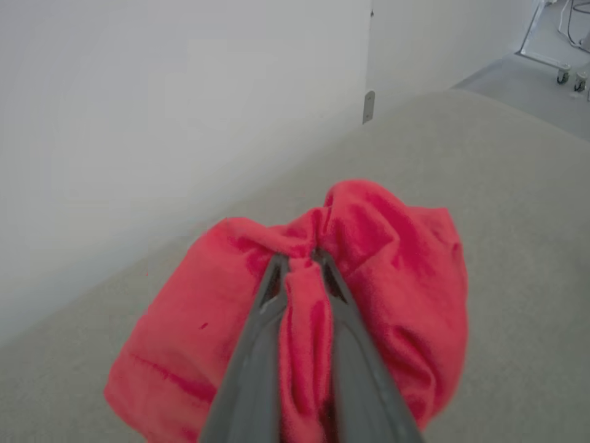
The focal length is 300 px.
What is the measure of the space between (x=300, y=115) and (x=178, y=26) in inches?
10.71

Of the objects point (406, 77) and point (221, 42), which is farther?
point (406, 77)

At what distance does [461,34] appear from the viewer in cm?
85.8

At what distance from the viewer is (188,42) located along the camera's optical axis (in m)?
0.39

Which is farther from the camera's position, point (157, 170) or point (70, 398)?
point (157, 170)

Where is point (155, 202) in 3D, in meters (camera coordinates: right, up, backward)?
(-0.226, 0.032, -0.494)

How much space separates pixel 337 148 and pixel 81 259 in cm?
43.5

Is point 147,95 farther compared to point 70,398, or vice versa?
point 147,95

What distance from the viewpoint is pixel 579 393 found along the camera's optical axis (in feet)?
0.83

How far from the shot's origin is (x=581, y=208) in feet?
1.16

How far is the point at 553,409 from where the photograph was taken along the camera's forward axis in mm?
250

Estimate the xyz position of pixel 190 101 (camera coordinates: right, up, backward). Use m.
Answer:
(-0.150, 0.173, -0.433)

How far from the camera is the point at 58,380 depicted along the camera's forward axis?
320mm

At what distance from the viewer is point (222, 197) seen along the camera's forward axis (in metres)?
0.57

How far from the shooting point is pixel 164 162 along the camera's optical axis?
18.22 inches

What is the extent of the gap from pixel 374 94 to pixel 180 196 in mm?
506

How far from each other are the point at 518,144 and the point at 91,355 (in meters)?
0.62

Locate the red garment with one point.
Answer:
[391, 245]
